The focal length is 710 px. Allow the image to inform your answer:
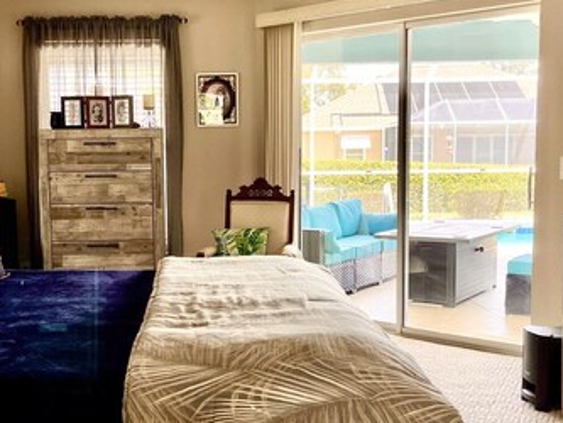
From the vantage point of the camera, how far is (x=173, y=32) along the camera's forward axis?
223 inches

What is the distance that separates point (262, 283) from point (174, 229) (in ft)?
9.65

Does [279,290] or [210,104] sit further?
[210,104]

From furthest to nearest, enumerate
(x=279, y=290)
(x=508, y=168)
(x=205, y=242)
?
(x=205, y=242), (x=508, y=168), (x=279, y=290)

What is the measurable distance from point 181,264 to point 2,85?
308cm

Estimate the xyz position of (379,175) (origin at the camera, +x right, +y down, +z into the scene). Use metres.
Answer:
(0.72, -0.27, 5.44)

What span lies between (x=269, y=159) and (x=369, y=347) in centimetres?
378

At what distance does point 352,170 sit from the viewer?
18.4ft

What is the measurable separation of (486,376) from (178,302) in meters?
2.45

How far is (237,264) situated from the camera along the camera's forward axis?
3.43 m

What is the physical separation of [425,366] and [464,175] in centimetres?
143

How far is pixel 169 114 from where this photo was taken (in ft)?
18.8

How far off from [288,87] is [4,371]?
4053 millimetres

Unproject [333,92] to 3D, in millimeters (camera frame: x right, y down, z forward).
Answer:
(396, -926, 5620)

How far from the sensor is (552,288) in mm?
4698

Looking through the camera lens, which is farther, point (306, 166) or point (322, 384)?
point (306, 166)

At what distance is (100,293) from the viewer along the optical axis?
309 centimetres

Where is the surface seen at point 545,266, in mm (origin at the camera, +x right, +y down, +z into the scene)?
(1659, 352, 4712)

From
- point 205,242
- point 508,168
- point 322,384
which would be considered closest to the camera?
point 322,384

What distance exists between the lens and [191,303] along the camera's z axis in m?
2.59

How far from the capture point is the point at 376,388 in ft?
6.25

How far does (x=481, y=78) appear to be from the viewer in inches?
199

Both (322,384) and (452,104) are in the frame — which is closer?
(322,384)
